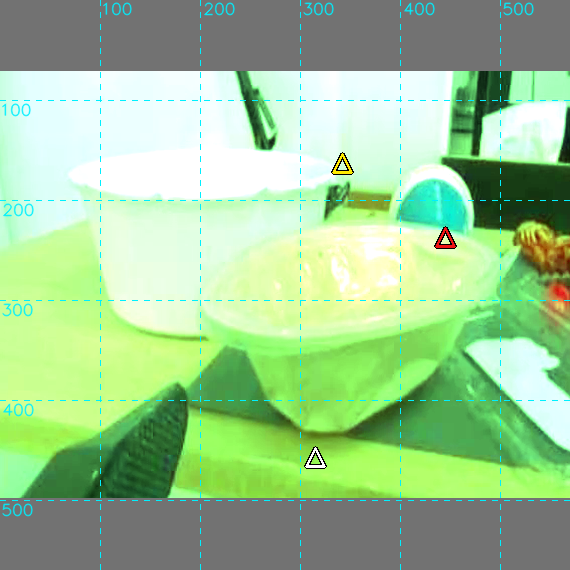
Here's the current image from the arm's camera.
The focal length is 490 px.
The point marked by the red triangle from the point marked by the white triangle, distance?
I'd say 17.8cm.
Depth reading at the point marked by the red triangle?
Around 36.7cm.
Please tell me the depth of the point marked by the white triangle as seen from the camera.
The point marked by the white triangle sits about 26.5cm away.
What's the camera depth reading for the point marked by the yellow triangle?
87.0cm from the camera.
